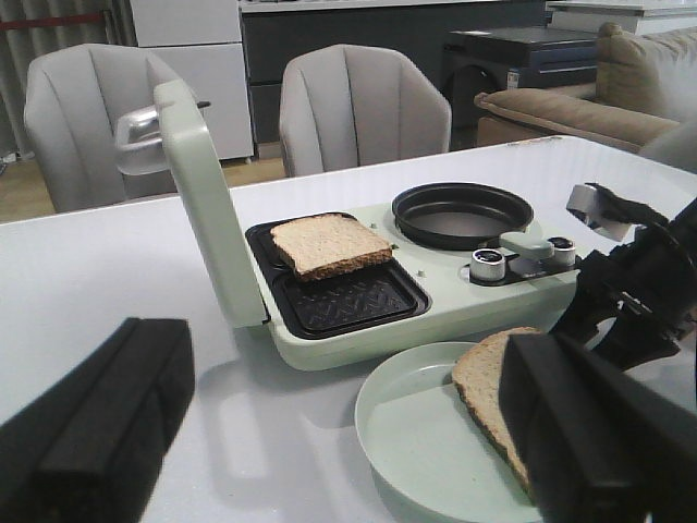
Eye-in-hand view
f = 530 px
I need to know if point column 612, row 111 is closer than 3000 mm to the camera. yes
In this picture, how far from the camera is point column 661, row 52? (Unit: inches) Maybe 70.9 in.
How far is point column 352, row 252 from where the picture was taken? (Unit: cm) Roughly 55.1 cm from the viewpoint.
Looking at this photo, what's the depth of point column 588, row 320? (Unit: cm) I'd say 42.2 cm.
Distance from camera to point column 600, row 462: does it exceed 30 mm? yes
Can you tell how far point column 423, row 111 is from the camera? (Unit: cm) 144.6 cm from the camera.
